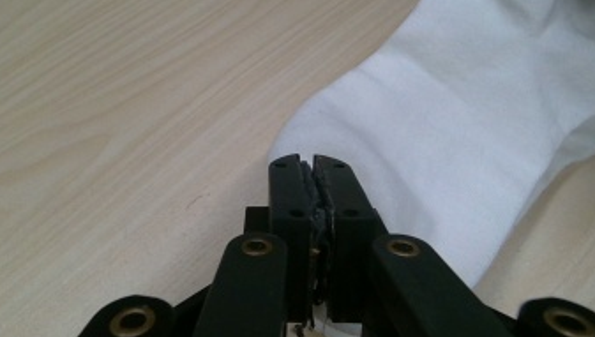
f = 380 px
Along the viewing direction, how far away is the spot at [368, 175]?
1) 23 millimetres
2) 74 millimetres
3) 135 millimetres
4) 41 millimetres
3
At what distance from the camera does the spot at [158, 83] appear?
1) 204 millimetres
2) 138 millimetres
1
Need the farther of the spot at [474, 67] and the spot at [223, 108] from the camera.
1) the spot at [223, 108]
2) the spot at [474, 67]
1
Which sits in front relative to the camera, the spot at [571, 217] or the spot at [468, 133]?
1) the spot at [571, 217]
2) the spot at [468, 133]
2
